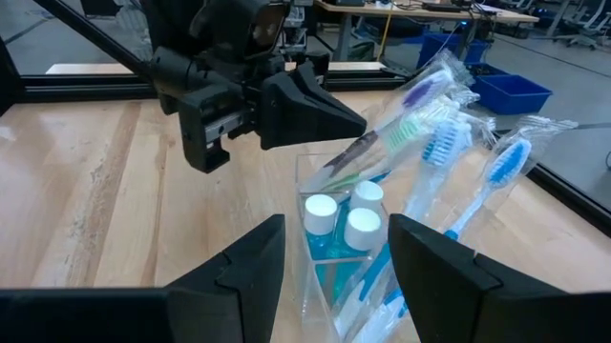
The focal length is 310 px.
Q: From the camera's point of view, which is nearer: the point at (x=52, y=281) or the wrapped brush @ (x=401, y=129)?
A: wrapped brush @ (x=401, y=129)
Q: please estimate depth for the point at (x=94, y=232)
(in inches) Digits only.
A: 11.7
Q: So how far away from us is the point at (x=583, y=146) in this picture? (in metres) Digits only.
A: 2.340
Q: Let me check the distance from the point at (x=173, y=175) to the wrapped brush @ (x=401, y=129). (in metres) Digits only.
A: 0.294
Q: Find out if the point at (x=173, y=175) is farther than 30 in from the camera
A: no
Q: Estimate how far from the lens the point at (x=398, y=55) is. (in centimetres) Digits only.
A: 343.4
